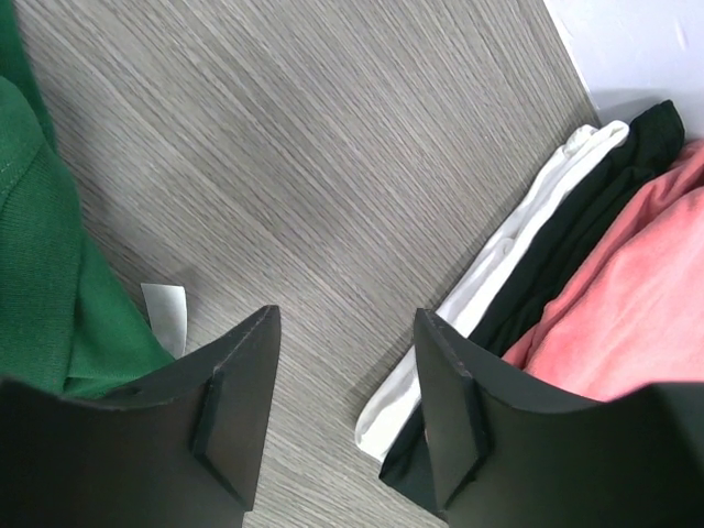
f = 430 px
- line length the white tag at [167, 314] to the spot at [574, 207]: 213 mm
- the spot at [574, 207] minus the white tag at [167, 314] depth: 48 mm
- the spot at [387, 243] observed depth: 226 mm
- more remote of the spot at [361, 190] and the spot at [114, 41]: the spot at [361, 190]
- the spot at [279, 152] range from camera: 193 mm
